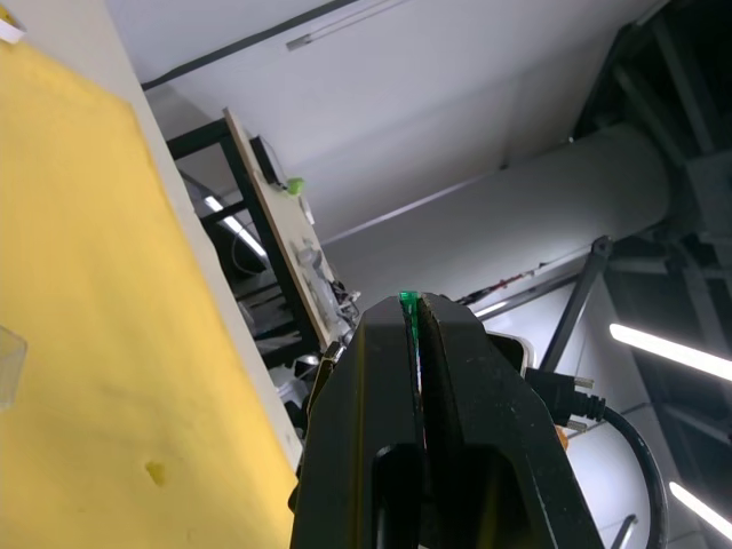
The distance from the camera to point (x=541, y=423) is 6.2 cm.
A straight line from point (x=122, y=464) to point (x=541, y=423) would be 27.9 cm long.
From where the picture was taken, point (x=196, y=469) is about 34.2 cm away.
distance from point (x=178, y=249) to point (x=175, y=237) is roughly 2.0 cm
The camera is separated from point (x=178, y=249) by 51.7 cm.
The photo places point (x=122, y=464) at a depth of 26.4 cm.
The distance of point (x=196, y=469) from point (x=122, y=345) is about 11.0 cm.
